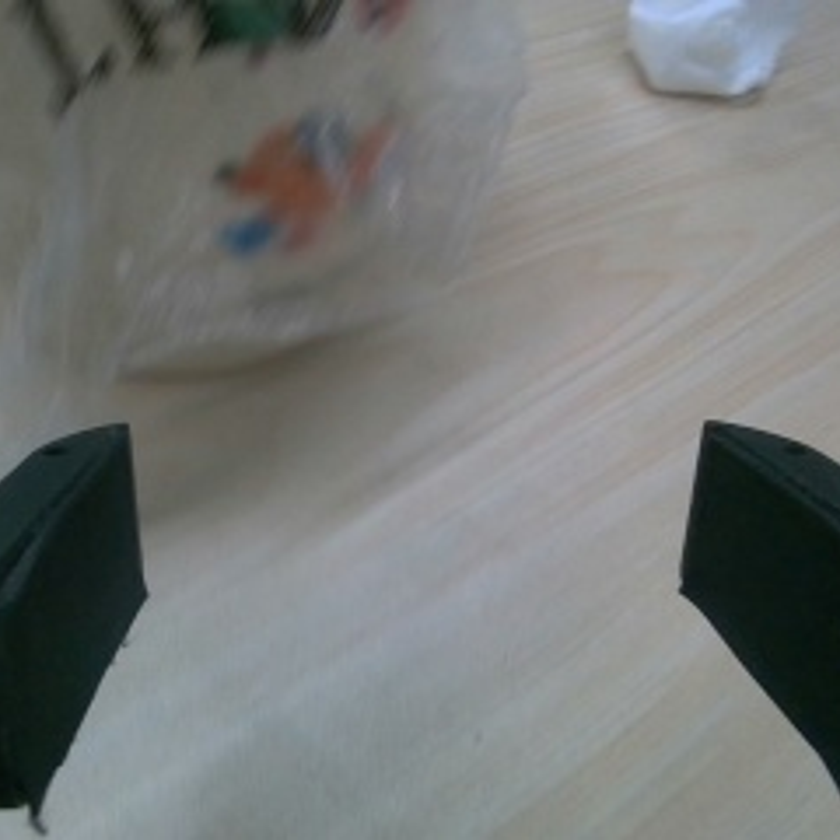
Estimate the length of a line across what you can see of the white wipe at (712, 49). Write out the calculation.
Actual size: about 5.5 cm
Edge pixels: (635, 49), (778, 49)
Size in the image = 778 - 635 = 143 px
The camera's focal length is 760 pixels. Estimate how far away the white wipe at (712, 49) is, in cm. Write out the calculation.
Distance = focal length * actual size / size in the image = 760 * 5.5 / 143 = 29.2 cm
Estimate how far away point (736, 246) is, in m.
0.250
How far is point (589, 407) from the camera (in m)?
0.208
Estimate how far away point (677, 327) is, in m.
0.227
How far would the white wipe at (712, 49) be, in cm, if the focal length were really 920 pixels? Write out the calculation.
Distance = focal length * actual size / size in the image = 920 * 5.5 / 143 = 35.4 cm
